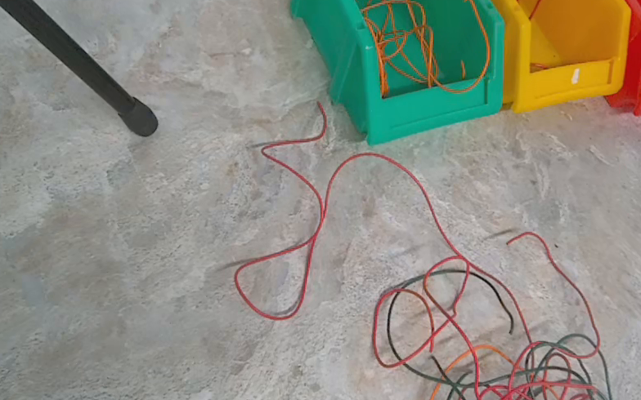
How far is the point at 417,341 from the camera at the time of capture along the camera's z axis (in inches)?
13.72

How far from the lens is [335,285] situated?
0.356m

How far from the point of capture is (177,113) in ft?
1.279

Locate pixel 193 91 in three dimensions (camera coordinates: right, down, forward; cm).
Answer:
(-9.2, -7.6, 40.2)

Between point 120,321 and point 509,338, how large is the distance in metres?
0.239

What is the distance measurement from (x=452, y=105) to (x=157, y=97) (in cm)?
21.3

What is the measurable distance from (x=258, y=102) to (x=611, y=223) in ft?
0.953

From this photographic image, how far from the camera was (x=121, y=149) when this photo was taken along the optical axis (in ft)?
1.212

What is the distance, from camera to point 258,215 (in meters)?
0.367

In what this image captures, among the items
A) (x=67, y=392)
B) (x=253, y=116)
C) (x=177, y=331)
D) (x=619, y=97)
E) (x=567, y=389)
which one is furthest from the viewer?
(x=619, y=97)

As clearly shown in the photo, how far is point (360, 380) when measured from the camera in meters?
0.331

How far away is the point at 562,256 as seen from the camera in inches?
15.70

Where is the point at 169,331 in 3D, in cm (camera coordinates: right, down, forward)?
(-8.4, 6.7, 32.4)

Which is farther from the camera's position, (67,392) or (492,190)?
(492,190)

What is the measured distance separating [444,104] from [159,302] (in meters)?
0.229

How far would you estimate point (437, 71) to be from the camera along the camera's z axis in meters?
0.454

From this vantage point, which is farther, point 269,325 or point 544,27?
point 544,27

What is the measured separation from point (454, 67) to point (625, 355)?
0.776 feet

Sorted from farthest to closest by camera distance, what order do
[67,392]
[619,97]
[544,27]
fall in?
[544,27], [619,97], [67,392]

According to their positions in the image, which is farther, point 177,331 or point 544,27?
point 544,27

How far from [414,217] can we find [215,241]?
13.7cm

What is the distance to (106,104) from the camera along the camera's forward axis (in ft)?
1.255

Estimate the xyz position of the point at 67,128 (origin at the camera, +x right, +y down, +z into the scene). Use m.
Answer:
(-0.164, -0.046, 0.369)
